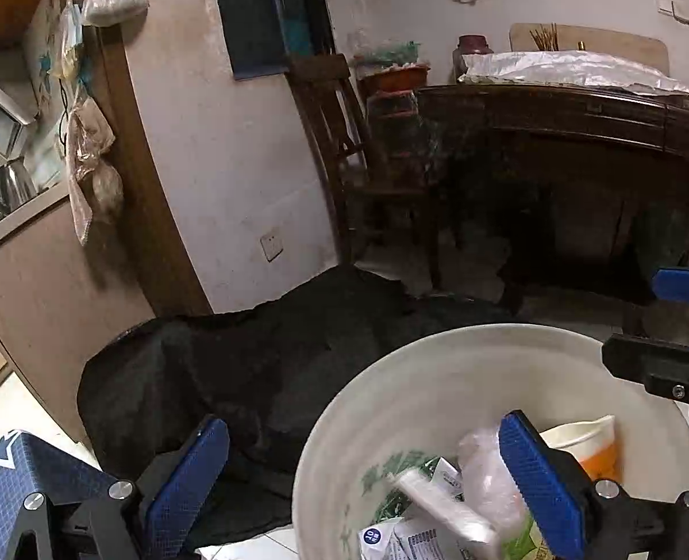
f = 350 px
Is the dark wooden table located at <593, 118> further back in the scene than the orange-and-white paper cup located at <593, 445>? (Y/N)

Y

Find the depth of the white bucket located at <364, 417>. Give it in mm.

236 mm

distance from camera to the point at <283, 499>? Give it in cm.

67.2 cm

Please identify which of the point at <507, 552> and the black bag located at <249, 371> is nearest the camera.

the point at <507, 552>

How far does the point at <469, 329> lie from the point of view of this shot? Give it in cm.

24.2 cm

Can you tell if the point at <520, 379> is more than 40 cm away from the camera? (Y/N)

N

